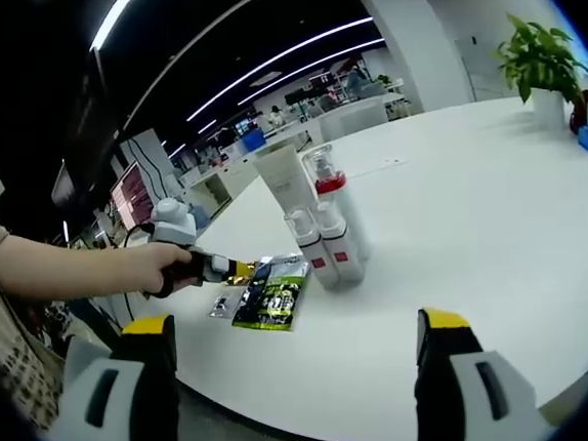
Which lies at a shorter distance from the camera: the dark green packet at pixel (274, 294) or the point at (290, 223)?
A. the dark green packet at pixel (274, 294)
B. the point at (290, 223)
B.
Quick one: depth of the point at (373, 95)?
A. 301 cm
B. 863 cm
C. 510 cm
A.
What's the distance to the point at (297, 111) from the camera position?
A. 494 cm
B. 974 cm
A.
How far is the point at (385, 68) beyond the point at (396, 182) as seen from the camera?
A. 197 cm
B. 708 cm
C. 374 cm
D. 1341 cm
C.
The point at (156, 177) is how far from the camera?
A. 396 cm
B. 249 cm
A.
what depth is the point at (431, 63) at
A. 311 cm
B. 159 cm
C. 82 cm
B.
Measure the straight-line distance from the point at (373, 95) to the dark green packet at pixel (274, 294).
A. 374 cm
B. 701 cm
A.
